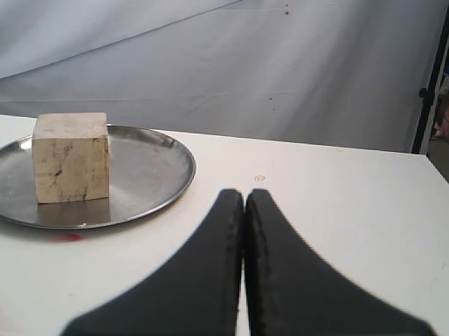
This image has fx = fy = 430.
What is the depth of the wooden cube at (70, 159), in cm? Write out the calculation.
True span ~ 10.7 cm
Edges: (70, 113), (70, 201)
Apparent span = 201 - 113 = 88 px
Distance = focal length * true span / apparent span = 430 * 10.7 / 88 = 52.3 cm
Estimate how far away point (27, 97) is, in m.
1.239
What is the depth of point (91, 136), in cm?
48.5
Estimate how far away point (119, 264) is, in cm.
41.5
